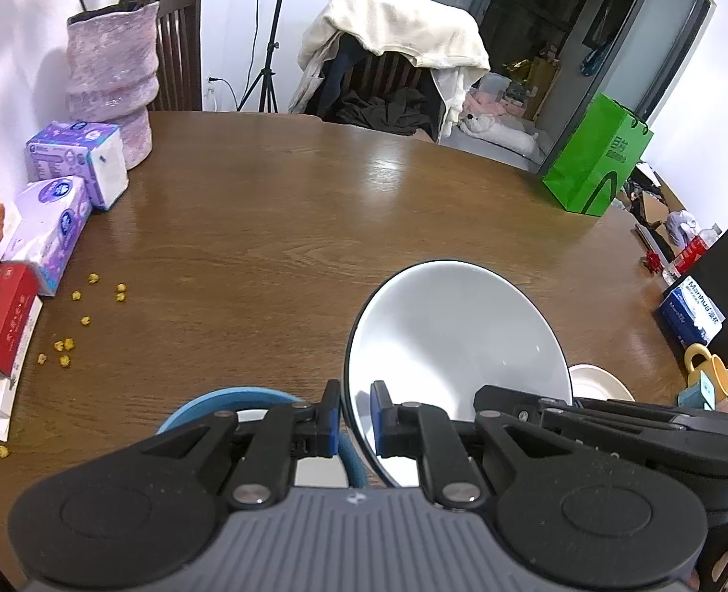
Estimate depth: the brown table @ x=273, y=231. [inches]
Roughly 16.5 in.

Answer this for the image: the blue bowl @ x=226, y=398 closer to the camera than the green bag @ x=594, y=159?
yes

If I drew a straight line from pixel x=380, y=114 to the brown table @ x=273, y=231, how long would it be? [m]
It comes to 0.968 m.

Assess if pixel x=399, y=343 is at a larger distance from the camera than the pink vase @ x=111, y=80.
no

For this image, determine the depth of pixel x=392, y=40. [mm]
Looks like 1046 mm.

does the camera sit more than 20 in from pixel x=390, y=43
yes

